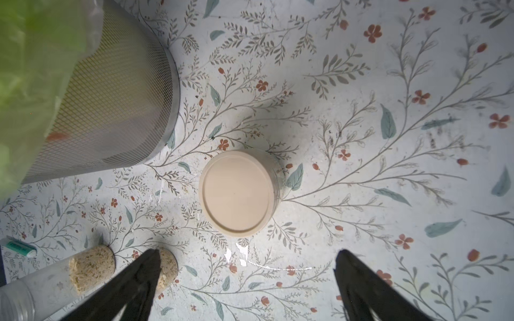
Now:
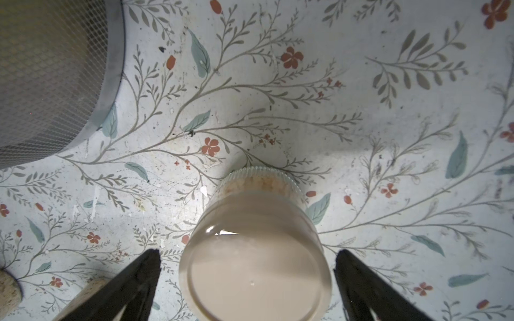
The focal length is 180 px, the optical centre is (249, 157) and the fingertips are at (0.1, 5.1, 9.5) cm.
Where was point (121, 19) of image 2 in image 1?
[178, 87]
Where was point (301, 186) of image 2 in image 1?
[281, 161]
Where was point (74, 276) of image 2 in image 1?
[145, 249]
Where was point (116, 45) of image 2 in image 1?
[176, 99]
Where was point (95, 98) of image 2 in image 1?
[165, 127]
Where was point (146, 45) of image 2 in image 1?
[189, 96]
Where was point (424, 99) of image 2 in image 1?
[347, 89]
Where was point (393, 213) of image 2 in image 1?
[352, 172]
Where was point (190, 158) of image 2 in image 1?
[212, 154]
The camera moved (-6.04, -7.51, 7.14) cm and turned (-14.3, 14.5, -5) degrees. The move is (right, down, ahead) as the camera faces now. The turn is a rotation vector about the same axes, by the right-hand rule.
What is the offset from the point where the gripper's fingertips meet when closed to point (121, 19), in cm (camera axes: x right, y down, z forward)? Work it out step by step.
Same point in image 1: (178, 87)
Lens distortion: small, but non-square pixels can throw off triangulation
Depth: about 13.4 cm
Right of the camera: about -9.5 cm
Down from the camera: about -9.6 cm
Offset = (right, down, depth) - fingertips = (-9.5, -9.6, 13.4) - (0.1, 5.1, 9.5) = (-9.6, -14.7, 3.9) cm
Between the fingers? no
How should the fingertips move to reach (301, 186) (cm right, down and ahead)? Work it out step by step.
Same point in image 1: (281, 161)
Lens distortion: small
Without the rotation = (281, 161) rotated by (14.3, -14.5, 5) degrees = (237, 116)
Parallax in y = 116 - 186 = -70 px
Pixels from centre = 116 - 157 = -41 px
Depth = (focal length * move down - pixels from centre * move ahead) / parallax = (180 * (-7.51) - (-41) * 7.14) / (-70) = (-1351.8 - (-292.74)) / (-70) = -1059.06 / (-70) = 15.1 cm
Right of the camera: about 4.4 cm
Down from the camera: about 2.2 cm
Offset = (right, down, depth) - fingertips = (4.4, 2.2, 15.1) - (0.1, 5.1, 9.5) = (4.3, -2.9, 5.6) cm
Between the fingers? no
